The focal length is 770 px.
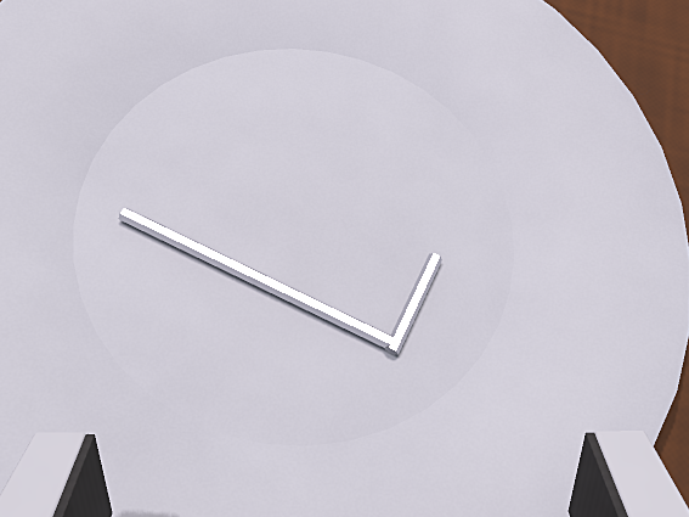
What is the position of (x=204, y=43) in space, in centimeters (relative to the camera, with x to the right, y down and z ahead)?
(-4.3, -6.7, 23.9)

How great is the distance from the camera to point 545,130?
233 millimetres

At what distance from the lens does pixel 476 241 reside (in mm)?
222

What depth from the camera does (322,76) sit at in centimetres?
24.1

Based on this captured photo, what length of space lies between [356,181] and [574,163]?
6.5 centimetres

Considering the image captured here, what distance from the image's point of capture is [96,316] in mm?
201

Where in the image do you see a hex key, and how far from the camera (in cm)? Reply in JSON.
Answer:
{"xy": [294, 294], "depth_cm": 20.6}

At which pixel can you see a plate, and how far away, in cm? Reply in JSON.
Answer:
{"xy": [311, 197], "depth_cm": 22.3}

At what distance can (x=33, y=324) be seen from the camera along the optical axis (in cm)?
19.4

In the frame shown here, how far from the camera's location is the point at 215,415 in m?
0.194

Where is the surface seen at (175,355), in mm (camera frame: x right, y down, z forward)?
(-44, 25, 199)

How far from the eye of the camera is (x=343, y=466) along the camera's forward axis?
19.0 centimetres

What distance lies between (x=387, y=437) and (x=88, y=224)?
0.100 m

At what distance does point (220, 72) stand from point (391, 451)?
12.5 centimetres

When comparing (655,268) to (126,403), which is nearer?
(126,403)

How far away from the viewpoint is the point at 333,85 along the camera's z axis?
9.43 inches

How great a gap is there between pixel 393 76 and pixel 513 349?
0.095 metres
